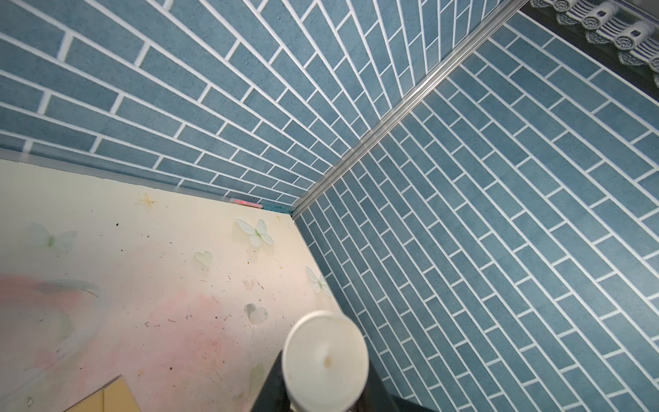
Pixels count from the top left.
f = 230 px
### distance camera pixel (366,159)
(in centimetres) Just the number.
76.7

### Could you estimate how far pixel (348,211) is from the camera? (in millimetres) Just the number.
790

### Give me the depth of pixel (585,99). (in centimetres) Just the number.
52.5

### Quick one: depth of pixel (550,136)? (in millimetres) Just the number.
549

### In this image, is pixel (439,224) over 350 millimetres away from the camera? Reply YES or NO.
YES

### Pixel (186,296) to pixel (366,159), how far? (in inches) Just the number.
24.5

